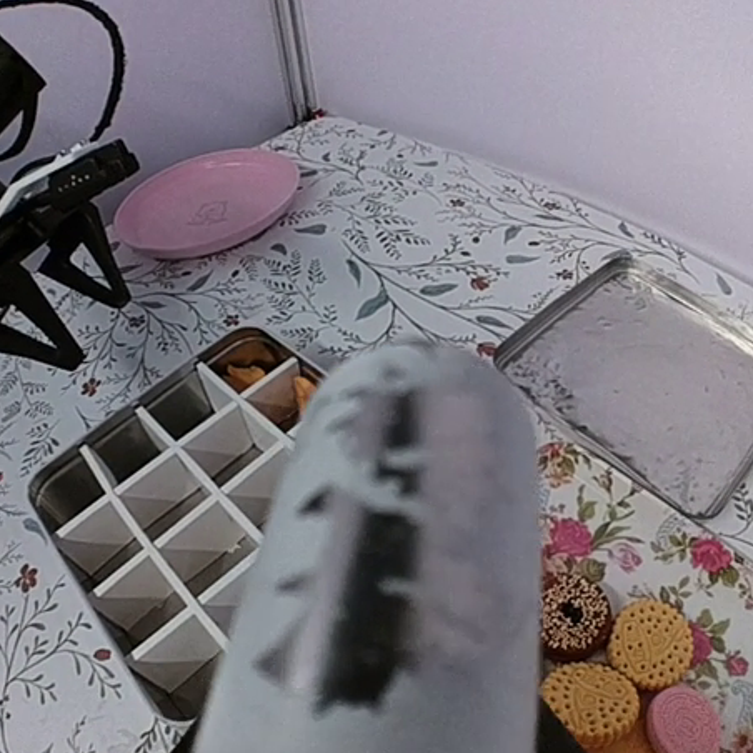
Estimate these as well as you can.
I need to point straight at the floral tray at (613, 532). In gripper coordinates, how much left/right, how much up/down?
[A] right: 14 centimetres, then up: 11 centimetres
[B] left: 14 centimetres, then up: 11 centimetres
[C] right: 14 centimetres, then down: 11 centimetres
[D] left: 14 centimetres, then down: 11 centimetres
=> C
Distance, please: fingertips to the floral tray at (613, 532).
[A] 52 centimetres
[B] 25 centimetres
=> B
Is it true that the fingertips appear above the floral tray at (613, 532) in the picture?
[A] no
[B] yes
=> A
